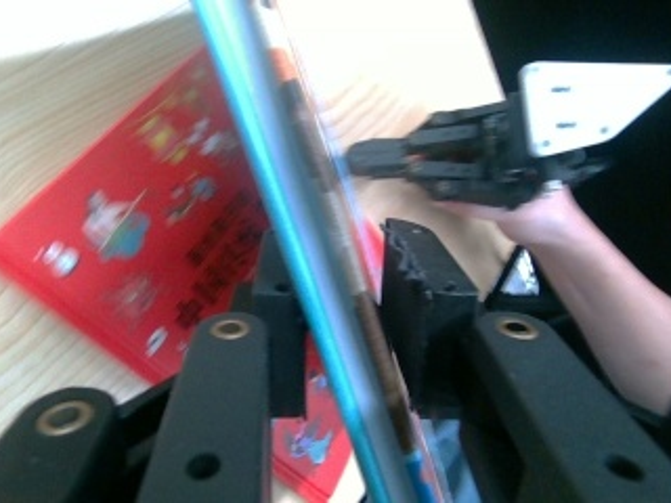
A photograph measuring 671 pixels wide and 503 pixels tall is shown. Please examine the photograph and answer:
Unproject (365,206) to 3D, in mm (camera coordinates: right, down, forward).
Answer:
(22, -34, 345)

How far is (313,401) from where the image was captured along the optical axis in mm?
288

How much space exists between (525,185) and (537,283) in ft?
0.758

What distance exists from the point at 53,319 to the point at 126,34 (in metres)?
0.149

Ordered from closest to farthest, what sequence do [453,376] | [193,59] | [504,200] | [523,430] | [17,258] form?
[523,430], [453,376], [17,258], [193,59], [504,200]

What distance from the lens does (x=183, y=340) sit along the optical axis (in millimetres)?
229

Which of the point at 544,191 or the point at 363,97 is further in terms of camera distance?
the point at 363,97

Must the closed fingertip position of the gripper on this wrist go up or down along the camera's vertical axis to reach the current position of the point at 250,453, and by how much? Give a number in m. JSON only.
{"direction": "down", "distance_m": 0.020}

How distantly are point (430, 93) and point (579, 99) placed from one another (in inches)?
6.60

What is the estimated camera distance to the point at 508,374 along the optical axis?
0.212ft

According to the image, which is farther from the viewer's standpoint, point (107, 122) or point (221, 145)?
point (221, 145)

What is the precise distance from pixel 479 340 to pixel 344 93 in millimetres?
299

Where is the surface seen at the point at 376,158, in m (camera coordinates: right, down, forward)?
(0.027, -0.062, 0.308)

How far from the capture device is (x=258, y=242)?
26.6cm

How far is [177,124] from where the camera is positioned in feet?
0.765

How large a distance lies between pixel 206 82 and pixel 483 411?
0.230 meters

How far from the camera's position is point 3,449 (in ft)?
0.166

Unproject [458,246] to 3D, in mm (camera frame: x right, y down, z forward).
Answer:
(113, -5, 433)

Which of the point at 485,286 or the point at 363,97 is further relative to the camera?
the point at 485,286

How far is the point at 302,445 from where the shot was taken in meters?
0.279

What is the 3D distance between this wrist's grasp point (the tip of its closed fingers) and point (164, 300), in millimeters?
144

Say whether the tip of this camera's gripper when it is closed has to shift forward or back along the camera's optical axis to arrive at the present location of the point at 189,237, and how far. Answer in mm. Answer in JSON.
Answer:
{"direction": "forward", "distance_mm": 123}

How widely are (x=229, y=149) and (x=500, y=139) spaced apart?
0.179 m

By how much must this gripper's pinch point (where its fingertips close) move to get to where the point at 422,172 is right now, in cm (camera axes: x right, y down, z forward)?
(5.6, -5.4, 19.5)

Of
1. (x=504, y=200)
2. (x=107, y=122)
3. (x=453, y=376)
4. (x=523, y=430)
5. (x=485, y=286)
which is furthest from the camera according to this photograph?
(x=485, y=286)

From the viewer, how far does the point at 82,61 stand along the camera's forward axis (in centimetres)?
21.2

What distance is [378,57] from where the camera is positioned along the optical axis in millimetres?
371
